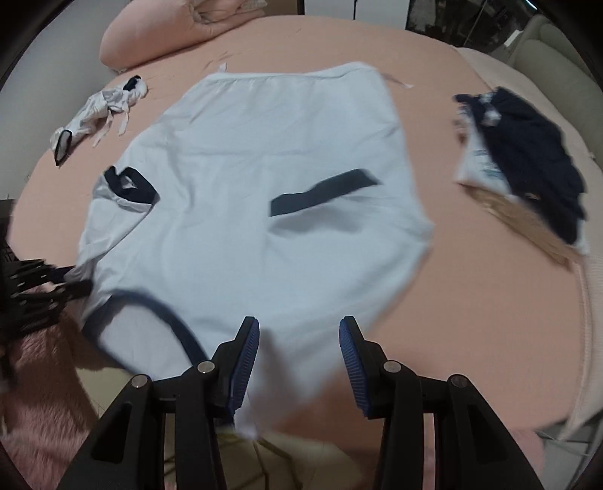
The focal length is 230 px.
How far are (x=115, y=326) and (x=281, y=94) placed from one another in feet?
1.241

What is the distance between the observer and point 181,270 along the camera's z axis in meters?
0.190

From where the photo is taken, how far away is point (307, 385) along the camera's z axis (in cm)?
15.5

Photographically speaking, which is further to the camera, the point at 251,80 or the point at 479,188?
the point at 251,80

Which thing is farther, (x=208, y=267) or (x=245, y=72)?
(x=245, y=72)

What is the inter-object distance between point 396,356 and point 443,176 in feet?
0.679

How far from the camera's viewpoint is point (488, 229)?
0.195 m

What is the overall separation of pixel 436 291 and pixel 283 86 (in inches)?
14.45

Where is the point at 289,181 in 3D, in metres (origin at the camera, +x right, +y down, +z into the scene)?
(-0.011, -0.080, 0.221)

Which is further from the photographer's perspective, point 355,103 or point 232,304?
point 355,103

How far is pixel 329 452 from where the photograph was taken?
5.24 inches

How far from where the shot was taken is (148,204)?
214mm

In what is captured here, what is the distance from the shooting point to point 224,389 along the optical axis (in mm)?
64

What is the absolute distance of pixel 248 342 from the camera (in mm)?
95

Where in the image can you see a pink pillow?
(158,34)

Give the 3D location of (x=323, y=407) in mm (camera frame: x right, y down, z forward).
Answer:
(17, 108, 148)

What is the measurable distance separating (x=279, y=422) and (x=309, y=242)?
0.480ft

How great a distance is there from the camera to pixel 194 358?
160 mm
